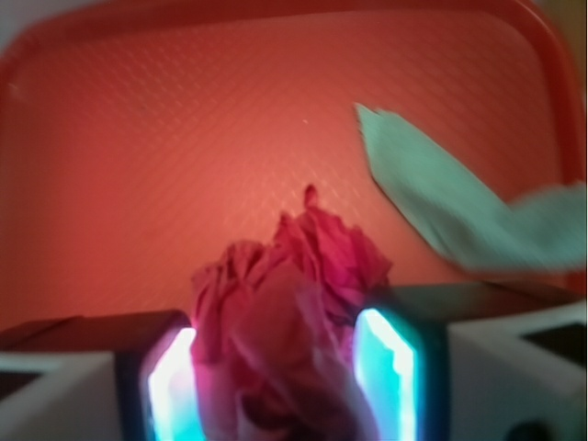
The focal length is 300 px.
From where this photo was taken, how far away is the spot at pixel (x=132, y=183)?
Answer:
18.3 cm
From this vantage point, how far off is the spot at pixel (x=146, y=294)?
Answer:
17.7 cm
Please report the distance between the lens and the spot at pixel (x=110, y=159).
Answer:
18.6 cm
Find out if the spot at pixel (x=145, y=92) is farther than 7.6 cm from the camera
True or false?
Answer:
true
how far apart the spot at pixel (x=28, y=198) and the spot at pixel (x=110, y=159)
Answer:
6.5 cm
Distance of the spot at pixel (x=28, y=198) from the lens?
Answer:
18.9 cm
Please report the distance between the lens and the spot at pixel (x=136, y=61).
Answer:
19.0 cm
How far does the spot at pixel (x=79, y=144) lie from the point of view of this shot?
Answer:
18.8 cm
